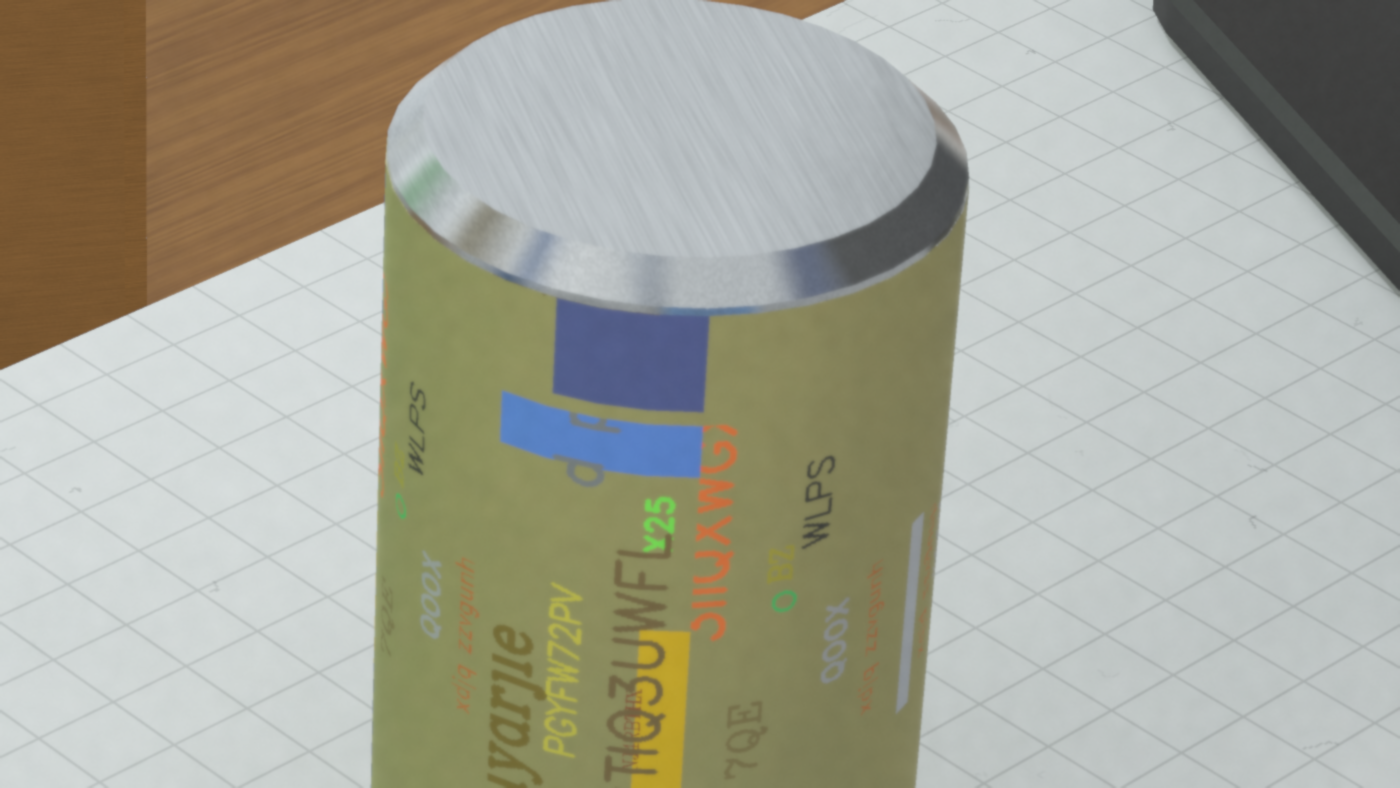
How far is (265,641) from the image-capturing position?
751mm

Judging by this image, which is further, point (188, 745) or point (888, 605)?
point (188, 745)

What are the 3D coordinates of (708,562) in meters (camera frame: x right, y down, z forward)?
(0.001, 0.019, 0.622)

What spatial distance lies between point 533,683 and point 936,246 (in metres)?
0.069

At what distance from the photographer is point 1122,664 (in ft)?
2.481

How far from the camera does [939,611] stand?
2.509 feet

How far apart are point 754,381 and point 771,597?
30mm

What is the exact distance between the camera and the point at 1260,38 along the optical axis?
0.885 m

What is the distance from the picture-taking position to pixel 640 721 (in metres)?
0.634

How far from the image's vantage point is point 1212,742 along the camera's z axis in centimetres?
74.2

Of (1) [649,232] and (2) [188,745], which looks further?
(2) [188,745]

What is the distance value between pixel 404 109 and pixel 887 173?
5.6 centimetres

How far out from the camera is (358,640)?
2.467 ft

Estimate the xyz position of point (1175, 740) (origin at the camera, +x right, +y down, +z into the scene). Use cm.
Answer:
(6.3, 4.6, 74.2)

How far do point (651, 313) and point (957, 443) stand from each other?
0.660 ft

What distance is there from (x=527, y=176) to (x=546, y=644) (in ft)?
0.177

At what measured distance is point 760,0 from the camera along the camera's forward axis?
2219 millimetres

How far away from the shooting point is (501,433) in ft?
2.032

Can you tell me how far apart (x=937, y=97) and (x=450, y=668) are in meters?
0.264

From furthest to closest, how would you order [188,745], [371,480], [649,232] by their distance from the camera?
[371,480] > [188,745] > [649,232]

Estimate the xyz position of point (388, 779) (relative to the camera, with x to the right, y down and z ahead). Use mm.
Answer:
(-37, 46, 664)

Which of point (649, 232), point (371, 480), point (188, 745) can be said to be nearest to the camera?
point (649, 232)
